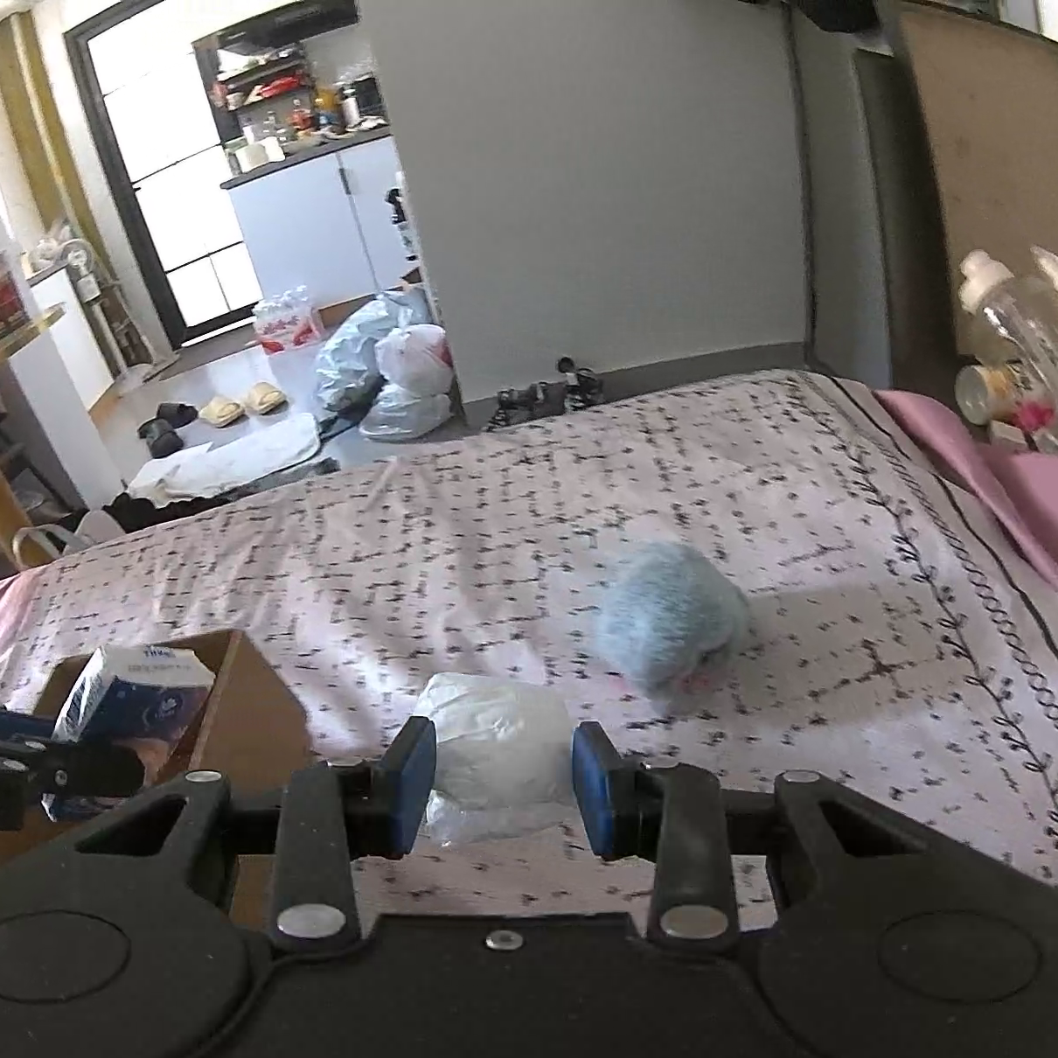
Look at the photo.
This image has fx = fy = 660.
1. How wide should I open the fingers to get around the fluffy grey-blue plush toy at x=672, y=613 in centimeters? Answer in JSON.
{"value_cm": 7.6}
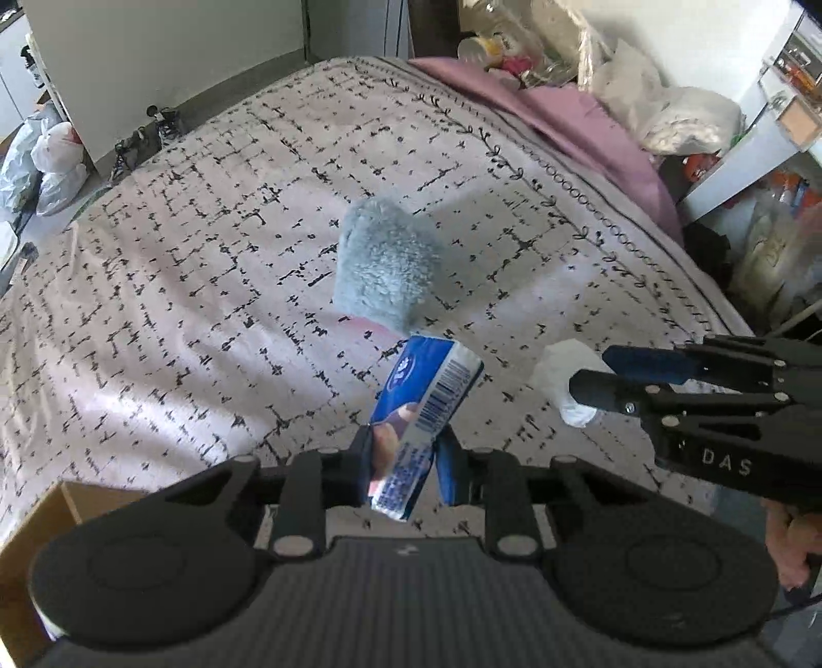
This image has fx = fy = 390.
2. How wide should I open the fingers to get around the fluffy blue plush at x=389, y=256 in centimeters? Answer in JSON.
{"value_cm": 6.0}
